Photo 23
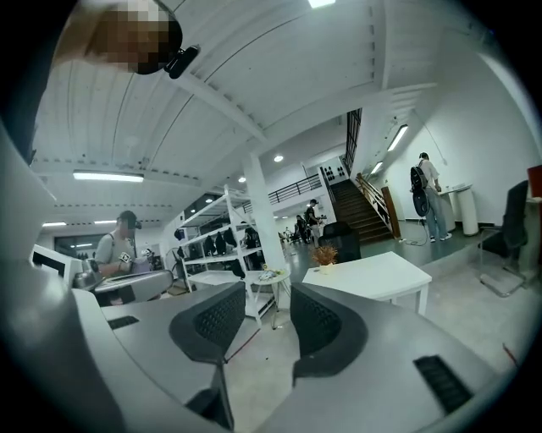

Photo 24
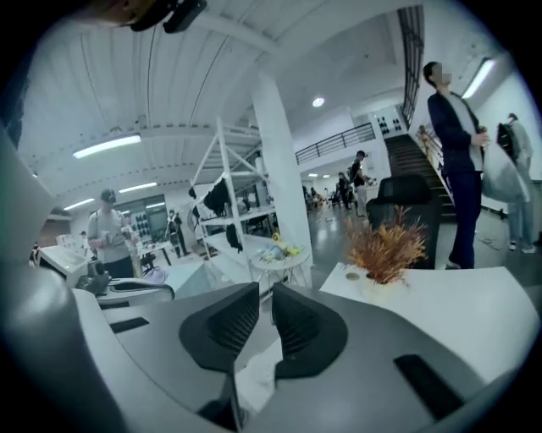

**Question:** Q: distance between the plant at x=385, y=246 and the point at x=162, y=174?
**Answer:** 4.84 m

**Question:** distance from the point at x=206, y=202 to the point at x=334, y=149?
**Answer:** 5.65 m

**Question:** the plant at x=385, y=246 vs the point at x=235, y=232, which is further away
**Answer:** the point at x=235, y=232

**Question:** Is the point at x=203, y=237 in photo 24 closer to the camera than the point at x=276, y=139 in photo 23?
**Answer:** no

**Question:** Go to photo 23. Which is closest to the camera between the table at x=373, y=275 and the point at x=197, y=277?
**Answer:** the table at x=373, y=275

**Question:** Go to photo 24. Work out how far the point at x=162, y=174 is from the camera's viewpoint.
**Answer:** 3.16 m

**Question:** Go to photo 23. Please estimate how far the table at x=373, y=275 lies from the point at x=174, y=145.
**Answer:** 2.74 m

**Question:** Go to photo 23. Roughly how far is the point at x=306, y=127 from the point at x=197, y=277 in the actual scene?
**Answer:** 3.33 m

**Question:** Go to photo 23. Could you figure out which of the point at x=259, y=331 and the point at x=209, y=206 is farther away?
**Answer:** the point at x=209, y=206

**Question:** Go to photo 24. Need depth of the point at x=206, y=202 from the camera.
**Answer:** 1.41 m

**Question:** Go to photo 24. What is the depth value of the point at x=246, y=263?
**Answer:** 1.11 m

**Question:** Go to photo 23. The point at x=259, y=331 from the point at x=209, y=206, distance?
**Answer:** 1.86 m

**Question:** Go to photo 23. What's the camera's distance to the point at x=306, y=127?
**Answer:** 1.61 m

